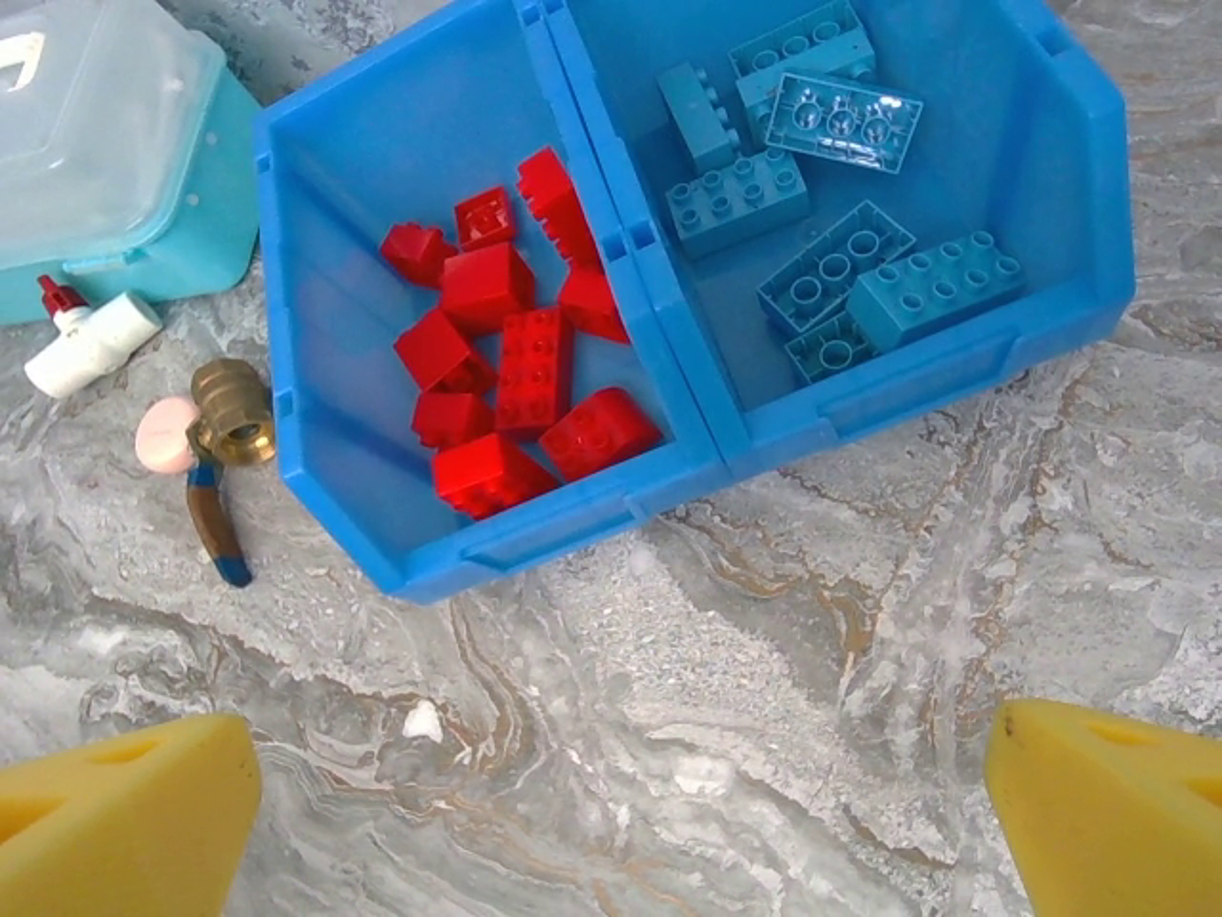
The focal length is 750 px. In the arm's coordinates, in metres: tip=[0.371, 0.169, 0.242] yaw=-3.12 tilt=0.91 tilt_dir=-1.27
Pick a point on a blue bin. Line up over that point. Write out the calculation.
Blue bin: pixel (430, 119)
Going straight down, the gripper lands at: (815, 770)
Gap right in the image ≈ -0.143 m
Gap up in the image ≈ 0.307 m
Image right, in the arm's axes = (cos(yaw), sin(yaw)) = (cos(-3.12), sin(-3.12)) = (-1.000, -0.022)
Image up, in the arm's axes = (-sin(yaw), cos(yaw)) = (0.022, -1.000)
Move = gap right · image right + gap up · image up = -0.143 · (-1.000, -0.022) + 0.307 · (0.022, -1.000) = (0.150, -0.304) m
Target = tip + move = (0.371, 0.169) + (0.150, -0.304) = (0.521, -0.135) m
Length of the move = √(0.150² + (-0.304)²) = 0.339 m
Lined up before moving (within 0.02 m)? 0.339 ≥ 0.02, so no
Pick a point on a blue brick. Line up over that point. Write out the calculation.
Blue brick: pixel (940, 287)
Going straight down, the gripper lands at: (815, 770)
Gap right in the image ≈ 0.075 m
Gap up in the image ≈ 0.174 m
Image right, in the arm's axes = (cos(yaw), sin(yaw)) = (cos(-3.12), sin(-3.12)) = (-1.000, -0.022)
Image up, in the arm's axes = (-sin(yaw), cos(yaw)) = (0.022, -1.000)
Move = gap right · image right + gap up · image up = 0.075 · (-1.000, -0.022) + 0.174 · (0.022, -1.000) = (-0.071, -0.176) m
Target = tip + move = (0.371, 0.169) + (-0.071, -0.176) = (0.300, -0.007) m
Length of the move = √((-0.071)² + (-0.176)²) = 0.190 m
Lined up before moving (within 0.02 m)? 0.190 ≥ 0.02, so no
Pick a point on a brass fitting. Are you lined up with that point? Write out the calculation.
Brass fitting: pixel (235, 428)
Going straight down, the gripper lands at: (815, 770)
Gap right in the image ≈ -0.295 m
Gap up in the image ≈ 0.185 m
Image right, in the arm's axes = (cos(yaw), sin(yaw)) = (cos(-3.12), sin(-3.12)) = (-1.000, -0.022)
Image up, in the arm's axes = (-sin(yaw), cos(yaw)) = (0.022, -1.000)
Move = gap right · image right + gap up · image up = -0.295 · (-1.000, -0.022) + 0.185 · (0.022, -1.000) = (0.299, -0.179) m
Target = tip + move = (0.371, 0.169) + (0.299, -0.179) = (0.670, -0.010) m
Length of the move = √(0.299² + (-0.179)²) = 0.348 m
Lined up (within 0.02 m)? 0.348 ≥ 0.02, so no
